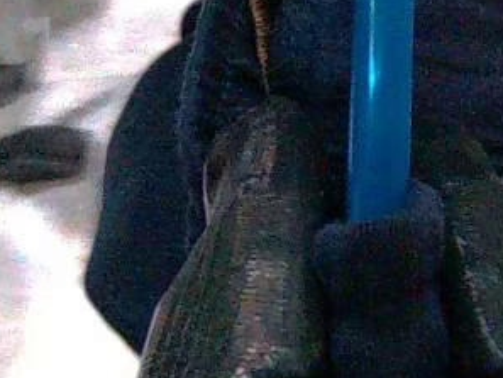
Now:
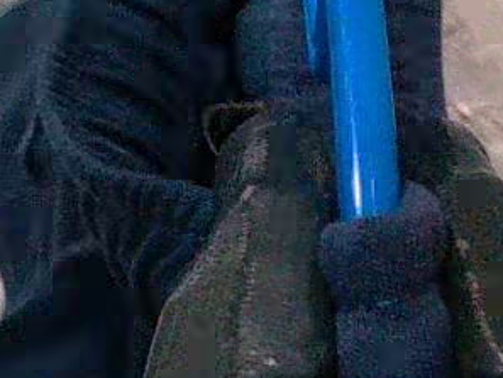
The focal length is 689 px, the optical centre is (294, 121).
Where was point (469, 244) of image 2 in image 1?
on the gripper
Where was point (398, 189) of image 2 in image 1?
on the gripper
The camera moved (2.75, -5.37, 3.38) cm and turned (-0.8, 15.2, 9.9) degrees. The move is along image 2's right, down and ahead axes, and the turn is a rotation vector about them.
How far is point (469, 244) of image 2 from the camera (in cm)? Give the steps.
In image 1: it moves with the camera, so can't triangulate
Estimated depth ≈ 6.6 cm
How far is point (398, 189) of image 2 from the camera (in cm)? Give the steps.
In image 1: it moves with the camera, so can't triangulate
Estimated depth ≈ 7.2 cm
